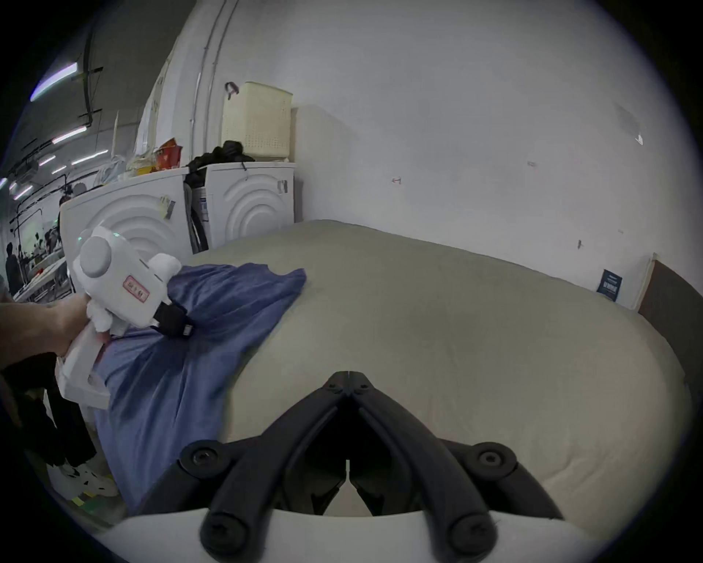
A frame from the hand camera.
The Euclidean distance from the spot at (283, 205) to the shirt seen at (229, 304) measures 90.8 cm.
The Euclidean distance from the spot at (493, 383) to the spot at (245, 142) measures 129.8 cm.
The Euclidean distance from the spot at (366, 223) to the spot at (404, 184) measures 30.4 cm.
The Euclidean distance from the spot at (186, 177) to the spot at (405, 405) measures 107.0 cm.
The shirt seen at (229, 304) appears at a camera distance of 36.2 cm.
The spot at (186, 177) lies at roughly 63.9 cm from the camera.
